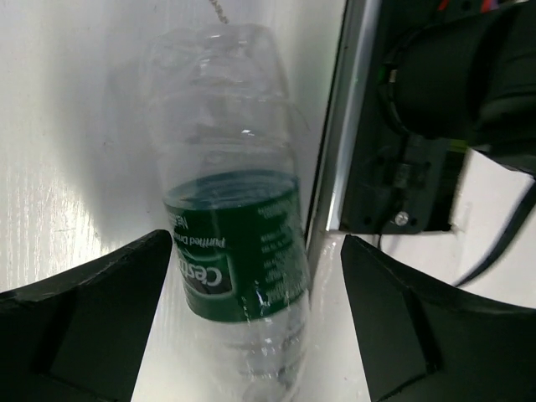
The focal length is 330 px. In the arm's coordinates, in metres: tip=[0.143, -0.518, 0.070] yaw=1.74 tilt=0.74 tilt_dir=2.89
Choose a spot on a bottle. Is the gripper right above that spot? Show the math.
Bottle: at (222, 123)
Going straight down, the gripper lands at: (254, 240)
Error right in the picture ≈ -0.004 m
Error up in the picture ≈ 0.052 m
Picture right, in the arm's axes = (cos(yaw), sin(yaw)) = (cos(1.74), sin(1.74)) = (-0.168, 0.986)
Picture up, in the arm's axes = (-sin(yaw), cos(yaw)) = (-0.986, -0.168)
Move = error right · picture right + error up · picture up = -0.004 · (-0.168, 0.986) + 0.052 · (-0.986, -0.168) = (-0.051, -0.013) m
New position = tip + move = (0.143, -0.518) + (-0.051, -0.013) = (0.092, -0.531) m
Distance to move = √((-0.051)² + (-0.013)²) = 0.053 m
Lined up (within 0.02 m)? 0.053 ≥ 0.02, so no
